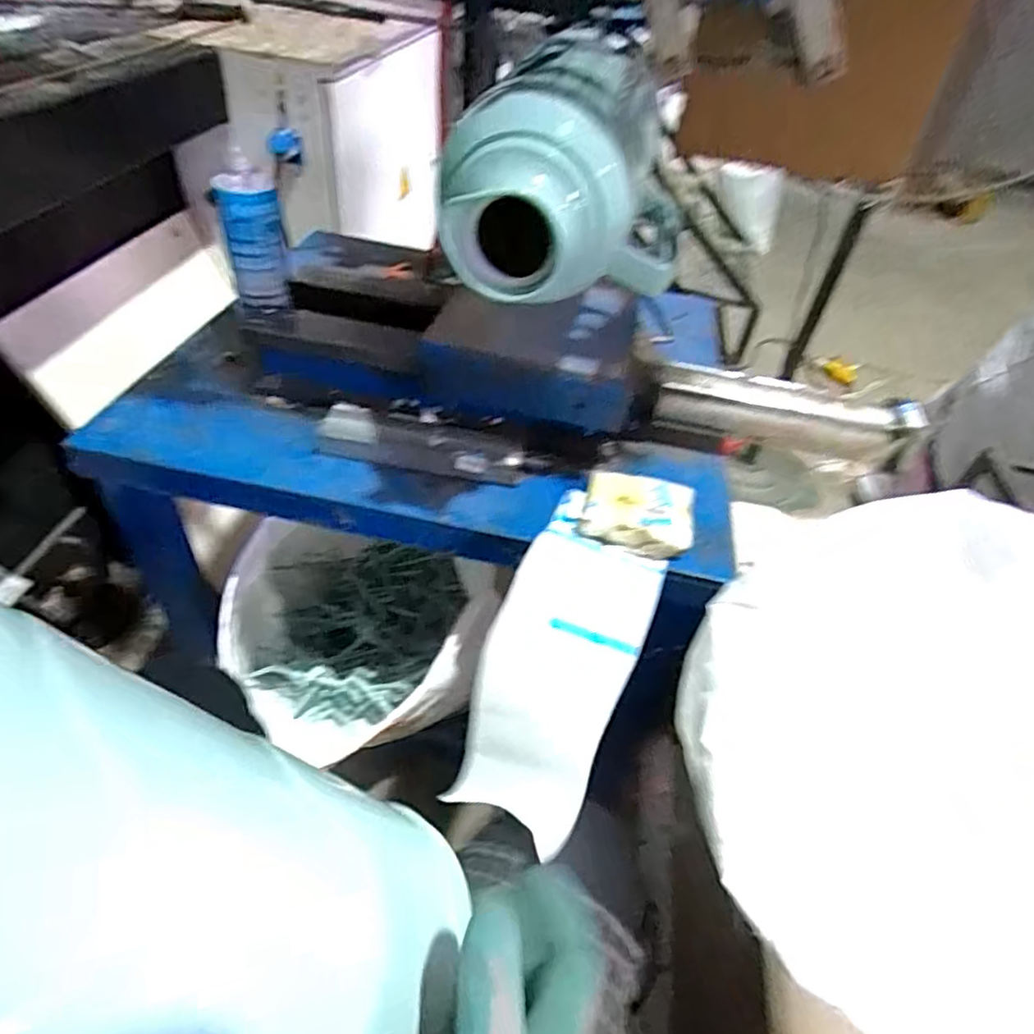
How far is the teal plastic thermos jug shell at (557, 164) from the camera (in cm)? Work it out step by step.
Opposite edges: (562, 30), (562, 300)
True size: about 21.9 cm
Apparent size = 300 - 30 = 270 px
Focal length: about 640 px
Distance = focal length * true size / apparent size = 640 * 21.9 / 270 = 51.9 cm
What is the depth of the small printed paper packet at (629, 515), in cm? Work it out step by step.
Opposite edges: (578, 518), (693, 518)
True size: about 10.8 cm
Apparent size = 693 - 578 = 115 px
Distance = focal length * true size / apparent size = 640 * 10.8 / 115 = 60.1 cm
